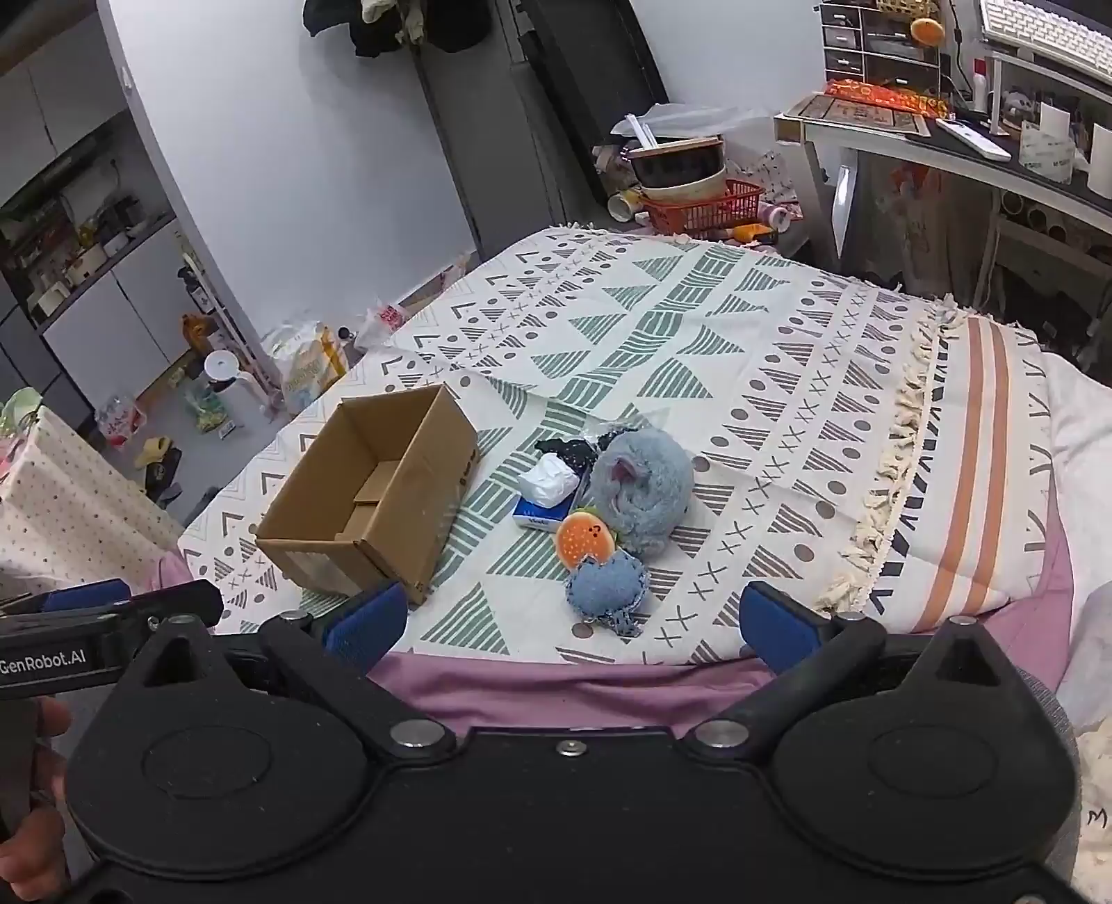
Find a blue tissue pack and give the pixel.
(x=536, y=517)
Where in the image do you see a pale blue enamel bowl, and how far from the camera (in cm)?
not in this picture
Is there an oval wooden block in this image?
no
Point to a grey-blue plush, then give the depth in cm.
(x=643, y=491), 39.9 centimetres
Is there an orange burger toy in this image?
yes
